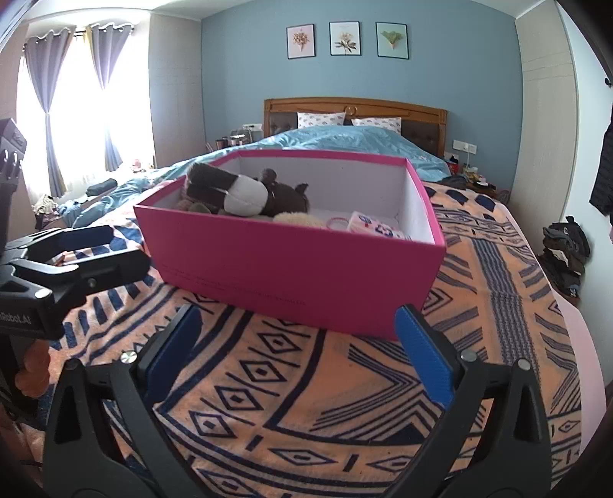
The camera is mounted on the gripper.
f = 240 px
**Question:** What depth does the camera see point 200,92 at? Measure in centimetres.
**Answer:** approx. 235.5 cm

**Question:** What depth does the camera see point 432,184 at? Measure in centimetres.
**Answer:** approx. 49.5 cm

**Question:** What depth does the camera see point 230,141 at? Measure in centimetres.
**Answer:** approx. 237.0 cm

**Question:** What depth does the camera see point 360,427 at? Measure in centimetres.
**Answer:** approx. 12.6 cm

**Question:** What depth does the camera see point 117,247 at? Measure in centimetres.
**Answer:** approx. 32.7 cm

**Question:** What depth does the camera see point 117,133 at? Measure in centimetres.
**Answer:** approx. 173.6 cm

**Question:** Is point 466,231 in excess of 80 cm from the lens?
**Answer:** no

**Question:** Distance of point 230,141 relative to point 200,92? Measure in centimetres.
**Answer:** approx. 90.8 cm

